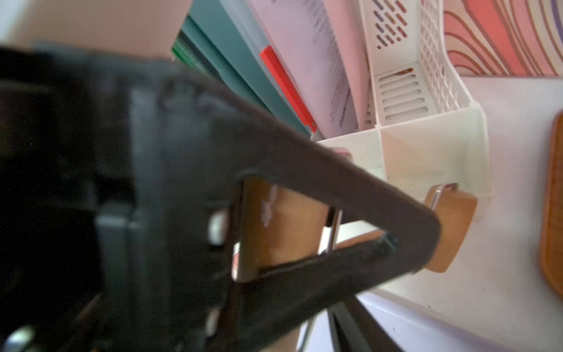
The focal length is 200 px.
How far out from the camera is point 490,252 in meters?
0.188

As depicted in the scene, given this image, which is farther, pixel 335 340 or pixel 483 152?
pixel 483 152

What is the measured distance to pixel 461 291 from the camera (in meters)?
0.181

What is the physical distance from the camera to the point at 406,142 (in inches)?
8.84

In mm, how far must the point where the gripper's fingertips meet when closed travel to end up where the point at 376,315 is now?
166

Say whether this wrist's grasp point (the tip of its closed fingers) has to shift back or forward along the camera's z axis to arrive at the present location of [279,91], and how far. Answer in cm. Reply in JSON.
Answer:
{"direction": "forward", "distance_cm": 14.5}

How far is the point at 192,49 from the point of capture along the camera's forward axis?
0.723 ft

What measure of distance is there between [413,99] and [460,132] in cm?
17.0

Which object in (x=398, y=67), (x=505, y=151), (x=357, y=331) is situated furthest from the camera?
(x=398, y=67)

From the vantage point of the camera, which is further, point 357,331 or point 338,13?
point 338,13

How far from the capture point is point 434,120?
20.1cm

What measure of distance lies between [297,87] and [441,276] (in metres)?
0.240

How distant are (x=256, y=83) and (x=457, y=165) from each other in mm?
248

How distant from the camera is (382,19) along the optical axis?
1.178ft

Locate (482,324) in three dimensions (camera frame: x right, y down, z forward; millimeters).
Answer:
(174, 115, 163)

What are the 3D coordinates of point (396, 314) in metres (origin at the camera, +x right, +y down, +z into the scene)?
(0.119, 0.126, 0.191)

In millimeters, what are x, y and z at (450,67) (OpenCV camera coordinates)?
(203, -116, 225)

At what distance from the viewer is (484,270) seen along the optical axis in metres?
0.182

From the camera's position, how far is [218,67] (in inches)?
9.15

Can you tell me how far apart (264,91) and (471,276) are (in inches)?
10.89

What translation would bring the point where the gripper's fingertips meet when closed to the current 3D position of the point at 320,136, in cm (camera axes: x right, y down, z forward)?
(6.6, -10.3, 18.3)

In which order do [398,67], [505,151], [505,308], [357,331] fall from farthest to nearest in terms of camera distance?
[398,67]
[505,151]
[505,308]
[357,331]

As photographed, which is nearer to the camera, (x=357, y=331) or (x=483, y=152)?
(x=357, y=331)

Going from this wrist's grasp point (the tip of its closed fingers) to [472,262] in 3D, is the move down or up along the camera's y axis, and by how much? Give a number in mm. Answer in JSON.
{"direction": "down", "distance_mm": 26}

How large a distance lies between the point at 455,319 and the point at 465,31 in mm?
384

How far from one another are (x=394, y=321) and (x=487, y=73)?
0.386 metres

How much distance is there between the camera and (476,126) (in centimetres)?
18.4
